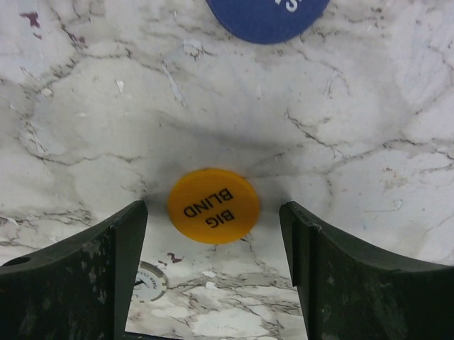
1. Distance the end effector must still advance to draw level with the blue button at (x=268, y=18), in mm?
27 millimeters
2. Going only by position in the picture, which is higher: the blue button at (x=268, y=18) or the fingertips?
the blue button at (x=268, y=18)
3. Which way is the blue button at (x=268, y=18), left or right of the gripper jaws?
right
